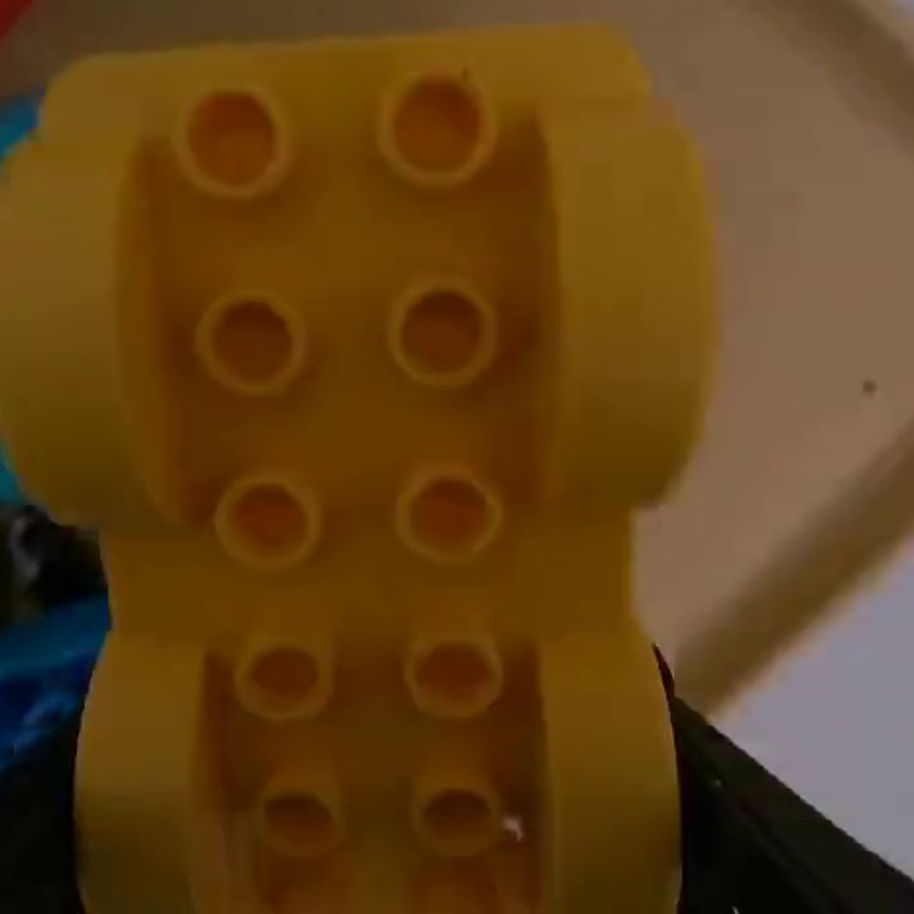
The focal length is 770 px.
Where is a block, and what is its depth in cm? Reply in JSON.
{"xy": [362, 415], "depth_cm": 6.8}
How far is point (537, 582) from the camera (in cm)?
7.2
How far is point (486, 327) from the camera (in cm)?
6.3
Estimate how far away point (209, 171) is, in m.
0.062
